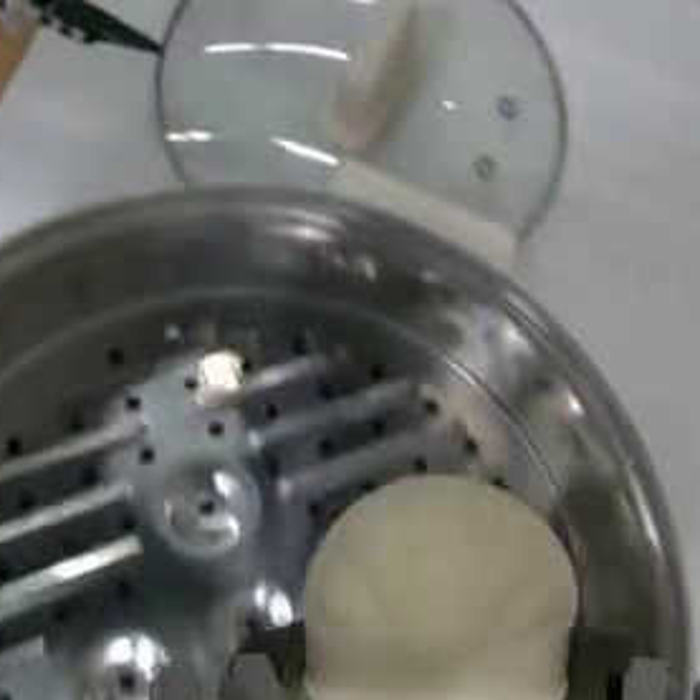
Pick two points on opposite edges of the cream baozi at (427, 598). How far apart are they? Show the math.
Real span ≈ 7.4 cm
Edge pixels: (304, 597), (577, 601)
Span in the image = √((577 - 304)² + (601 - 597)²) = 273 px
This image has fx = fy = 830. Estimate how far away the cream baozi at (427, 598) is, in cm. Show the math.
Distance from the camera = focal length · real span / span in the image = 830 · 7.4 / 273 = 22.5 cm
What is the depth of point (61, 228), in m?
0.278
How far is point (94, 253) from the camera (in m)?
0.292
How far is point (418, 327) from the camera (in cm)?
35.1
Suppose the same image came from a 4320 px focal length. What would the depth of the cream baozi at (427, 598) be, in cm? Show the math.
Distance from the camera = focal length · real span / span in the image = 4320 · 7.4 / 273 = 117.1 cm
